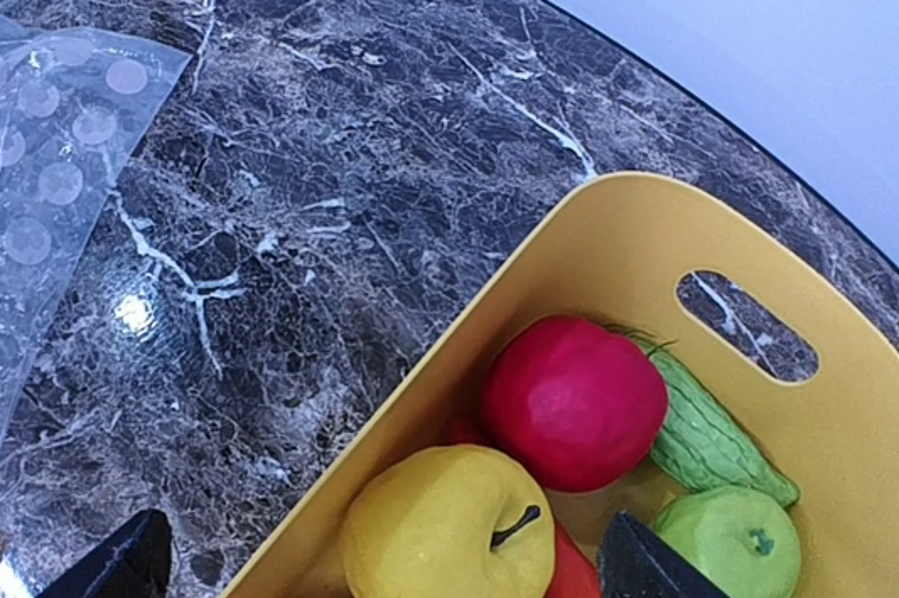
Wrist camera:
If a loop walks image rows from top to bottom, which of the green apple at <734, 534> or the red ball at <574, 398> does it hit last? the green apple
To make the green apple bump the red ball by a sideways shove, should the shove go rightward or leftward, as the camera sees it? leftward
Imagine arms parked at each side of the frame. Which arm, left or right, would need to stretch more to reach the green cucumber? left
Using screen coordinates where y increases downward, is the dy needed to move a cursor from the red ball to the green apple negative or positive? positive
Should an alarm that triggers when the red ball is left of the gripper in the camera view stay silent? yes
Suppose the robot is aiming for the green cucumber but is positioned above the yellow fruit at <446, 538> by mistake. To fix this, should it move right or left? right
